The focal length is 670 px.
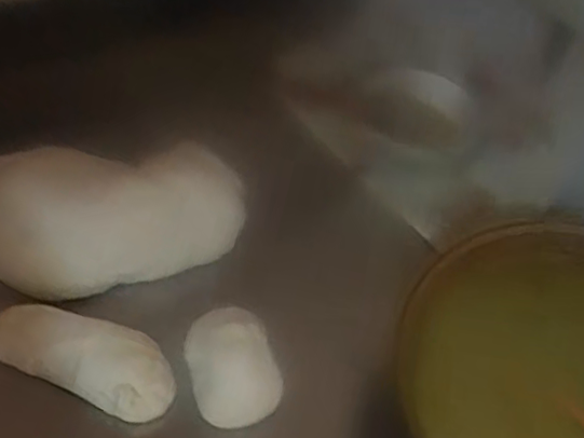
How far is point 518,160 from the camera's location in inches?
23.99

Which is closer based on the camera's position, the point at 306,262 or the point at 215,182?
the point at 215,182

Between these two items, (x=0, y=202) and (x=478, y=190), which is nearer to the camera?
(x=0, y=202)

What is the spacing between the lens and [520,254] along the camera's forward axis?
0.509 m

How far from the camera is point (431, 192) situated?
0.650m

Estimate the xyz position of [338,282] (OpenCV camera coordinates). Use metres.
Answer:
(0.041, 0.056, 0.596)

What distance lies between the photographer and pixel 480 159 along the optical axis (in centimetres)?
61.9

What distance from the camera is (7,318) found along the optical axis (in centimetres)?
47.0

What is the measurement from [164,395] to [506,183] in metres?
0.367

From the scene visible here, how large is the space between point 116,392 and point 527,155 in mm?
402

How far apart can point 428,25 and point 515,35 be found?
0.381 feet

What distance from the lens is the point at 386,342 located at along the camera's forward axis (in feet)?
1.773

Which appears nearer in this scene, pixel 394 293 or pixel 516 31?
pixel 394 293

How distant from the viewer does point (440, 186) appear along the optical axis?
0.645m

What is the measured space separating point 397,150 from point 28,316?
0.360m

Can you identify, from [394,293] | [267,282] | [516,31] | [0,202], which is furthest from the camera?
[516,31]

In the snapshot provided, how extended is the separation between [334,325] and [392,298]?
5.3 cm

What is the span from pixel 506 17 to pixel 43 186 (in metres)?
0.606

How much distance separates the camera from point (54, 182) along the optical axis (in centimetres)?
50.2

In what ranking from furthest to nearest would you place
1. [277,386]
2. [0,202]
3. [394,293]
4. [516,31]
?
1. [516,31]
2. [394,293]
3. [0,202]
4. [277,386]

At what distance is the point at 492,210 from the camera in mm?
642

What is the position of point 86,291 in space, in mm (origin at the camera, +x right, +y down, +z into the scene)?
(-155, 55, 505)

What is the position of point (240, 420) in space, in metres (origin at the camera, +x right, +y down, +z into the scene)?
(-0.034, 0.133, 0.445)
